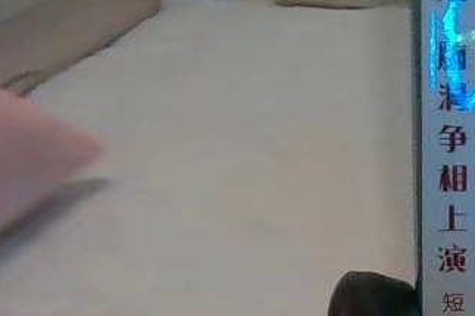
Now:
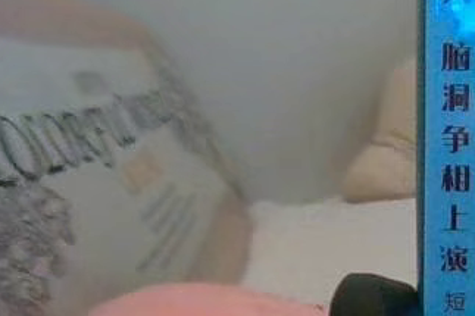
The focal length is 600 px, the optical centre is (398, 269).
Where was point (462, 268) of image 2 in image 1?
moved
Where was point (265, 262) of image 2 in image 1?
[116, 50]
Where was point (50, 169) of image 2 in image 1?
out of view
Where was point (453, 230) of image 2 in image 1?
moved
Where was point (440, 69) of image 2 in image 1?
moved
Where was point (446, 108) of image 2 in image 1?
moved
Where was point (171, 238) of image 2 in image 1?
out of view
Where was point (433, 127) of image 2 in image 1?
moved
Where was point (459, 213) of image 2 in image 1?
moved
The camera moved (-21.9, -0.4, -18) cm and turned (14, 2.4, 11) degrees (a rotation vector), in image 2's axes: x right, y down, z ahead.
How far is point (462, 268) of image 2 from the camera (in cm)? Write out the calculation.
Same point in image 1: it moved, so can't triangulate
Depth by eye ≈ 7.8 cm
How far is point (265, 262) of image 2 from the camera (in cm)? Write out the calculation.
Same point in image 1: (116, 50)
Lens distortion: small
With the camera's turn undone = (116, 50) rotated by (-14, -2.4, -11) degrees = (76, 259)
Shift in x = 76 - 265 = -189 px
Pixels from centre = 76 - 398 = -322 px
Depth = (focal length · move right - pixels from centre · move ahead) / shift = (600 · (-21.9) - (-322) · (-18)) / (-189) = (-13140 - 5796) / (-189) = -18936 / (-189) = 100.2 cm
